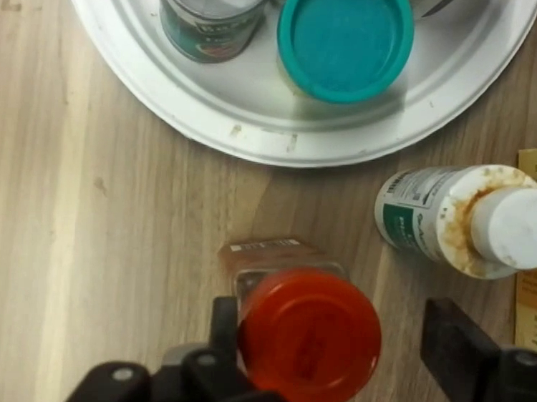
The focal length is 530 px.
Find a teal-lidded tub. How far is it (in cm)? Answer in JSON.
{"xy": [346, 43], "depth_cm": 19.8}
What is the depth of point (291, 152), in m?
0.23
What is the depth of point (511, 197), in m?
0.16
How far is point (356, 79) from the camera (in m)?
0.20
